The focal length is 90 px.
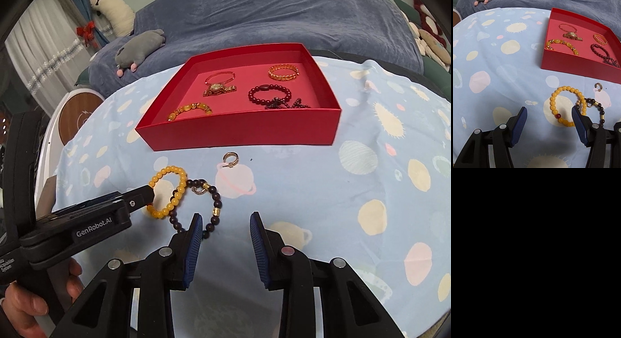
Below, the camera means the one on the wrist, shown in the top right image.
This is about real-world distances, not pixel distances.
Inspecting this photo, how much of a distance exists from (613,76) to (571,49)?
0.117 meters

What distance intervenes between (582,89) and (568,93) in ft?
0.101

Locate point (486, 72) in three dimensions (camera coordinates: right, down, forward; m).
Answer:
(-0.096, -0.022, 0.161)

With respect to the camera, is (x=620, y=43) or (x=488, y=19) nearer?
(x=620, y=43)

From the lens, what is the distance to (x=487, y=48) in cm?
19.1

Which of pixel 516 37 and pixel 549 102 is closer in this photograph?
pixel 549 102

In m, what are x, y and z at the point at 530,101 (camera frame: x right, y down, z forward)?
(-0.009, 0.027, 0.142)

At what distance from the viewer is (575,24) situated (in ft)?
0.903

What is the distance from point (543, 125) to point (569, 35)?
229 mm

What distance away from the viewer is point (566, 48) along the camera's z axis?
20.6 centimetres

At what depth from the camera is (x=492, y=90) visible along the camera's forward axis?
0.479ft

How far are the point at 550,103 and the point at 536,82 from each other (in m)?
0.042

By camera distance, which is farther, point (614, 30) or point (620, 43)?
point (614, 30)

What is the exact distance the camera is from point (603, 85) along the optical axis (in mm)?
165

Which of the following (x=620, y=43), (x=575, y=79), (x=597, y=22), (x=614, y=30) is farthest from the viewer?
(x=614, y=30)

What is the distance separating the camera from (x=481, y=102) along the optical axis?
0.134 m

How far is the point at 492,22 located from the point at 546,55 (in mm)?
282

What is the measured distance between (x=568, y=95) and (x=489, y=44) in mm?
214

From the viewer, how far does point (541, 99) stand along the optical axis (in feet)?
0.477

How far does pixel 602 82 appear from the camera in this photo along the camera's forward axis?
169mm

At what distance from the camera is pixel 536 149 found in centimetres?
10.9

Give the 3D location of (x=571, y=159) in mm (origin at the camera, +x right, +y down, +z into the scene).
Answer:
(46, 113, 101)

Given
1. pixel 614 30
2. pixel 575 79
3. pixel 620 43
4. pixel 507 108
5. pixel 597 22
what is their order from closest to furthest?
pixel 507 108 → pixel 575 79 → pixel 620 43 → pixel 597 22 → pixel 614 30
